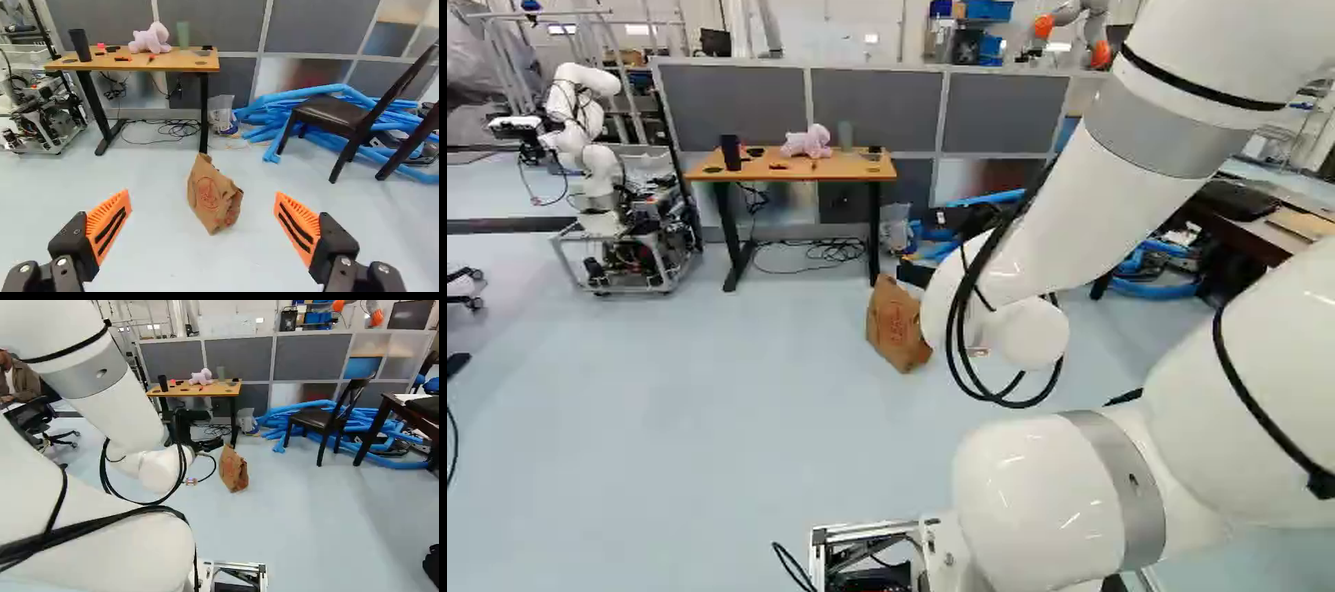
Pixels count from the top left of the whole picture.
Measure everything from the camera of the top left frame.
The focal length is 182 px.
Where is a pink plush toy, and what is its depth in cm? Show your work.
Location: (150, 38)
Endpoints: (133, 37), (168, 37)
Size in the image = 168 - 133 = 35 px
Physical size: about 24.2 cm
Distance from the camera = focal length * physical size / size in the image = 182 * 24.2 / 35 = 125.8 cm
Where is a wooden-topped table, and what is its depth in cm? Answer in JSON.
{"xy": [135, 63], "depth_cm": 110.8}
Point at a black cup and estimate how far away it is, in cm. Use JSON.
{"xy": [81, 44], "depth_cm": 107.9}
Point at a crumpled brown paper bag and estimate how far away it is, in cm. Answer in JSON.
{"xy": [211, 196], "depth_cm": 99.8}
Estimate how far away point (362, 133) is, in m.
1.068
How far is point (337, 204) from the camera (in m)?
1.186
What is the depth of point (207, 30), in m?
1.425
